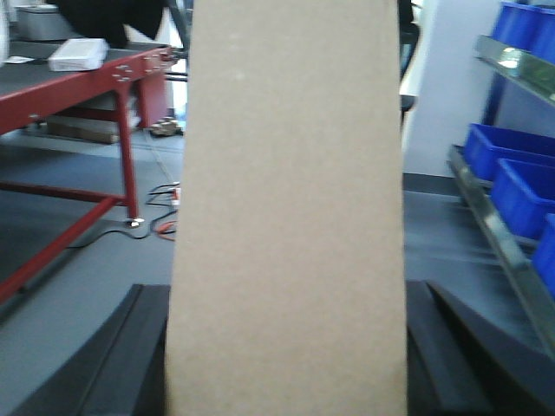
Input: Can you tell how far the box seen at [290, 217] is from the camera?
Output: 8.3 centimetres
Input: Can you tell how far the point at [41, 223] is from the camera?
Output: 202.7 centimetres
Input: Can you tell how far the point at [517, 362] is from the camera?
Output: 7.0 centimetres
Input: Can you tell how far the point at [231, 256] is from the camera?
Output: 8.1 centimetres
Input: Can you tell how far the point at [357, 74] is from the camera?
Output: 8.9 centimetres
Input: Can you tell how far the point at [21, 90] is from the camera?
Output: 130.2 centimetres
